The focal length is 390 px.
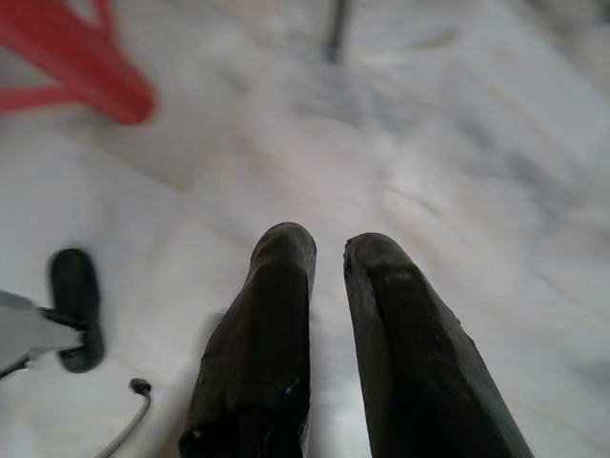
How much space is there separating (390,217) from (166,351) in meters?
0.423

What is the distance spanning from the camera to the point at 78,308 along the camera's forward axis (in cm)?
58.1

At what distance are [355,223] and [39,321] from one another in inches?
17.98

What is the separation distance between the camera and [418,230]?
64.3cm

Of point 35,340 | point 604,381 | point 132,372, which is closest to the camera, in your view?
point 35,340

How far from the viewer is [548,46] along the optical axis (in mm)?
790

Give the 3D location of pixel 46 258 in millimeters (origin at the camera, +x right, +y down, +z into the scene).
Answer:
(-421, 54, 630)

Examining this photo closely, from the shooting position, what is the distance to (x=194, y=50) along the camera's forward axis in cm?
71.5

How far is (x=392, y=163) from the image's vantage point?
0.646m

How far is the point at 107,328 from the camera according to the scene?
2.018 ft

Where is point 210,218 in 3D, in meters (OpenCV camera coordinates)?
(-0.154, -0.010, 0.638)

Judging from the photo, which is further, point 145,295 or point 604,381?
point 604,381

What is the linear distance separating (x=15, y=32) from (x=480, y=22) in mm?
780

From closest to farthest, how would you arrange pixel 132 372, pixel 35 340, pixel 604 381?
pixel 35 340, pixel 132 372, pixel 604 381

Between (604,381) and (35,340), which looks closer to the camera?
(35,340)

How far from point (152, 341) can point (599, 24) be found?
106.8 centimetres

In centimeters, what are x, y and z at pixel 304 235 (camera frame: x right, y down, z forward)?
(0.0, 0.3, 9.8)

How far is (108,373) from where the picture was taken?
0.613 m

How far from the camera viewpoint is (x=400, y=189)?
2.114ft

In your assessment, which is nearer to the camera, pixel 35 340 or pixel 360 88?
pixel 35 340

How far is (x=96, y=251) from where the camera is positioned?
2.063 feet

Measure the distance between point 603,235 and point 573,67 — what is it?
35.8 cm

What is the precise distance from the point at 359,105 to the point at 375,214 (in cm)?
18.5
